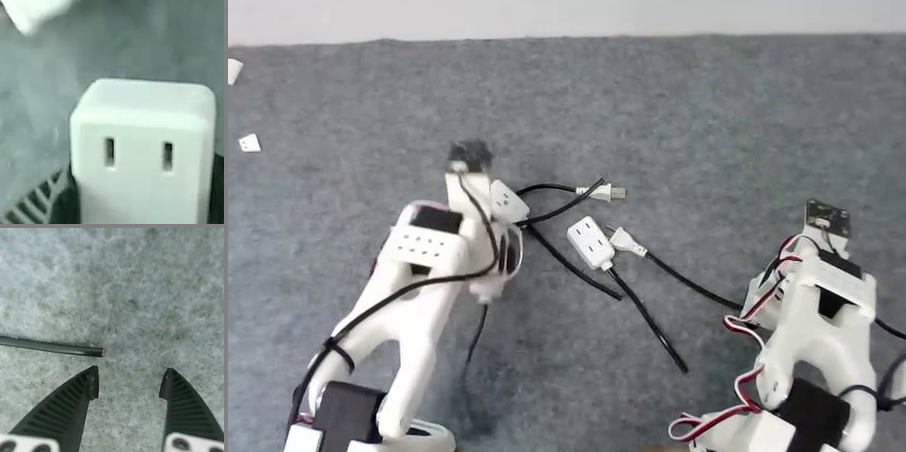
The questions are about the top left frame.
(1) From where the camera is, is the held outlet block seen at column 141, row 154 the more distant one compared to the surface at column 69, row 56?
Solution: No
(2) which one closer to camera, the surface at column 158, row 9 or the surface at column 188, row 204?
Solution: The surface at column 188, row 204
(3) The held outlet block seen at column 141, row 154 and the surface at column 139, row 209: distance in centimeters?
Solution: 1.4 centimeters
(4) Between the surface at column 139, row 209 and the surface at column 59, row 130, which is nearer the lens?
Solution: The surface at column 139, row 209
(5) Say how far the surface at column 158, row 9 is from the surface at column 17, row 154. I need it in centimeters.
Solution: 6.1 centimeters
(6) What's the depth to the surface at column 17, row 154 in centimeters?
Solution: 16.1 centimeters
(7) How far away does the surface at column 133, row 74 sit from the point where this was shot in centimeters?
Solution: 15.4 centimeters
